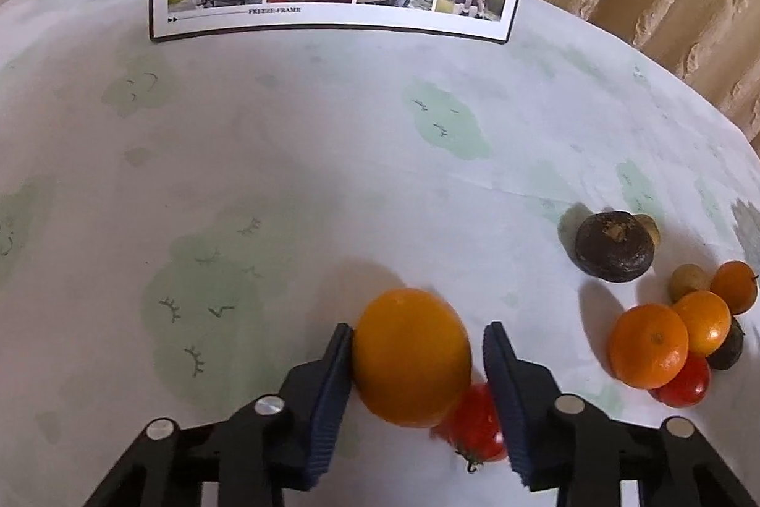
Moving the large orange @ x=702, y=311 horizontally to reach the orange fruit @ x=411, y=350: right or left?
left
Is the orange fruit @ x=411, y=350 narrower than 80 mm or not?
yes
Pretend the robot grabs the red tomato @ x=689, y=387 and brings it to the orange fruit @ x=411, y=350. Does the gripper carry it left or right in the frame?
left
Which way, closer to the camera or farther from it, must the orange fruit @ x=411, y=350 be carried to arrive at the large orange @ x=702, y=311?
farther
